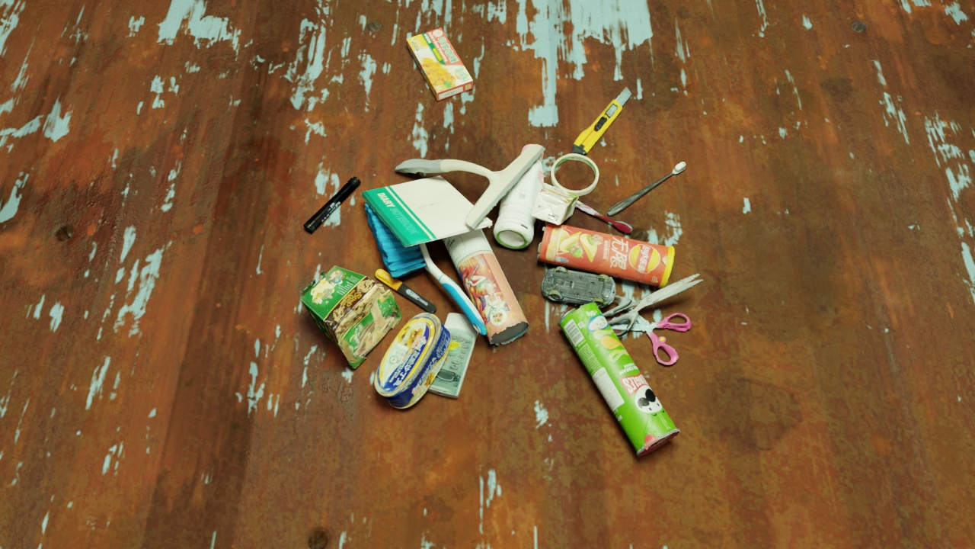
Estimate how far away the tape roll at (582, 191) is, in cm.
126.2
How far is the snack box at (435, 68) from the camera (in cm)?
137.7
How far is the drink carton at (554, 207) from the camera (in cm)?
117.6
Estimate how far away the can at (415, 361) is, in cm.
107.2
